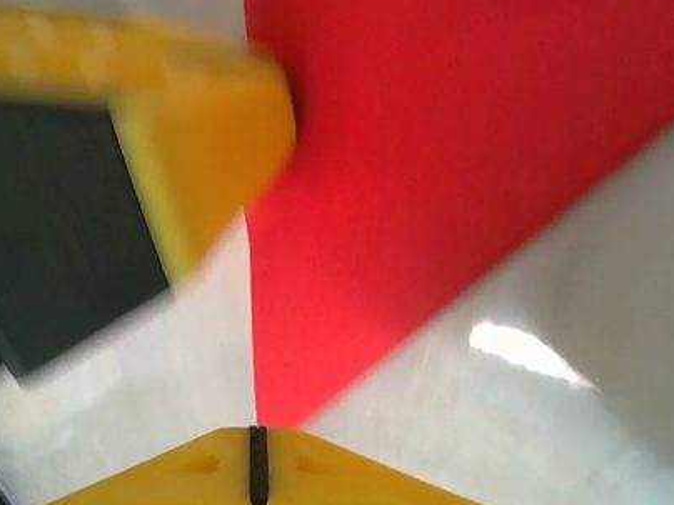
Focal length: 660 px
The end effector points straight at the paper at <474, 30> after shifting 0.03 metres right and 0.05 metres up.
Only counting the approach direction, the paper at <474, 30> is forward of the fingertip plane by 0.03 metres.
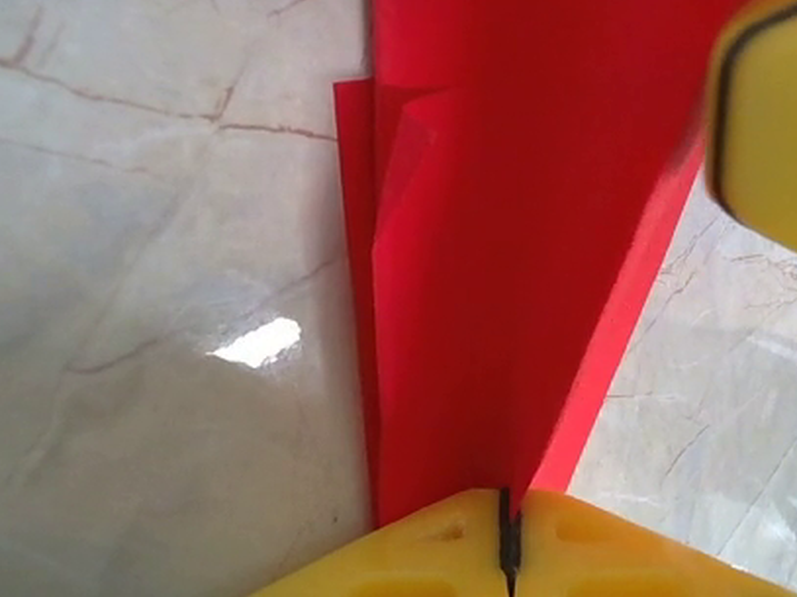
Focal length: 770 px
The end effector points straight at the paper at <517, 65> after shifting 0.00 metres right and 0.05 metres up.
